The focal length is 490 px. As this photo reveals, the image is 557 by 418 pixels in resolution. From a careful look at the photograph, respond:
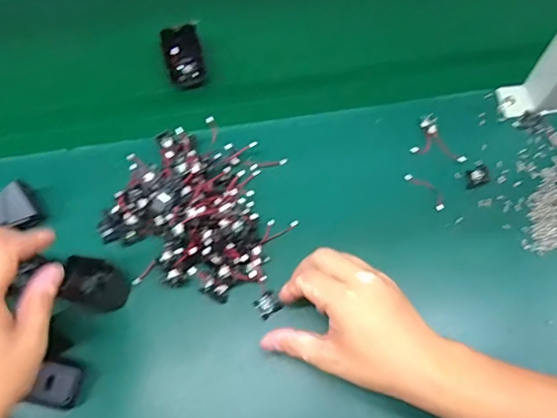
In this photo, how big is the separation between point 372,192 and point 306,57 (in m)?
0.63

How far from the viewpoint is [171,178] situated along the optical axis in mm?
491

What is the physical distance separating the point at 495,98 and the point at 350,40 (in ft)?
1.85

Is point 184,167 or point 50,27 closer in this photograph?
point 184,167

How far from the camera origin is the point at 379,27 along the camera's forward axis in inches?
40.10

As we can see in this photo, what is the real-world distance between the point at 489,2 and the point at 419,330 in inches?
29.56

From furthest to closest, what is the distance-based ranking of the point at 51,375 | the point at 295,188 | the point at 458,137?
the point at 295,188
the point at 458,137
the point at 51,375

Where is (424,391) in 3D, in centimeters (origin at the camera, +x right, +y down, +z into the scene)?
(11.1, 13.9, 36.8)

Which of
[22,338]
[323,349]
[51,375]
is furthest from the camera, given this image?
[51,375]

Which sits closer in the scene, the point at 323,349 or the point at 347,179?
the point at 323,349

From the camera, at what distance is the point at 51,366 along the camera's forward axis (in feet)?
1.49

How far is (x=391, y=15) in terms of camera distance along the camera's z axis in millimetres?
1009

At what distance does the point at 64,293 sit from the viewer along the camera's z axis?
48.4 cm

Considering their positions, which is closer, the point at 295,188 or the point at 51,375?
the point at 51,375

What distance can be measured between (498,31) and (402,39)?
0.632 ft

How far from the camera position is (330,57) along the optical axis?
108.4 cm

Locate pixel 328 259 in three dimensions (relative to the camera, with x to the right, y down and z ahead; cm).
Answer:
(4.4, 4.4, 42.4)

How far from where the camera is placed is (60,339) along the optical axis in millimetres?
470

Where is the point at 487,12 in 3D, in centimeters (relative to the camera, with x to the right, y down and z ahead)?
(38.9, -36.7, 89.2)

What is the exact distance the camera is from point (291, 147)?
0.58 meters

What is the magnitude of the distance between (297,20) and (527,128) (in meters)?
0.68

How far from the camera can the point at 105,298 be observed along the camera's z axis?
49.4 cm

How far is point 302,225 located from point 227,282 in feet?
0.47
